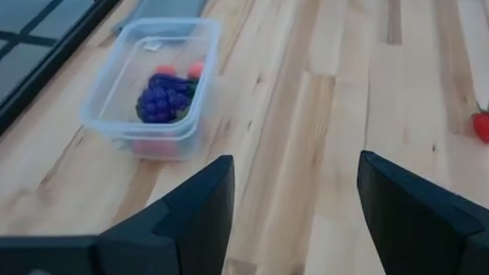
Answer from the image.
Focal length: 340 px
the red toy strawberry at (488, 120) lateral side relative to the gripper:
right
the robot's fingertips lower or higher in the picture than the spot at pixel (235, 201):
higher
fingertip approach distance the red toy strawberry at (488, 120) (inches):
10.1
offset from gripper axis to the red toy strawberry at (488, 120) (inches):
right by 9.5; down by 3.4
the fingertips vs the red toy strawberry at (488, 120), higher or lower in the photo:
lower
